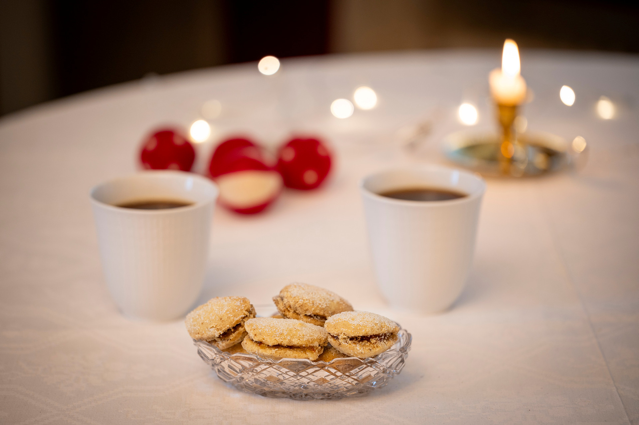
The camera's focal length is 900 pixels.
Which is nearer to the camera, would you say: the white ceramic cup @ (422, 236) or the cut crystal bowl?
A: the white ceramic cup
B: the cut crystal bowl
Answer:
B
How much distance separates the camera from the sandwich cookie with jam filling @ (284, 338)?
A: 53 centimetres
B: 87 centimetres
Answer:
A
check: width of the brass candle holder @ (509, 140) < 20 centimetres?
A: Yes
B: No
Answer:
A
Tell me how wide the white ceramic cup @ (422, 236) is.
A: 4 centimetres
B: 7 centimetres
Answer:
B
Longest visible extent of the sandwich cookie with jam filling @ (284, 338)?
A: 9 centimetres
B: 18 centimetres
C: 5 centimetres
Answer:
C
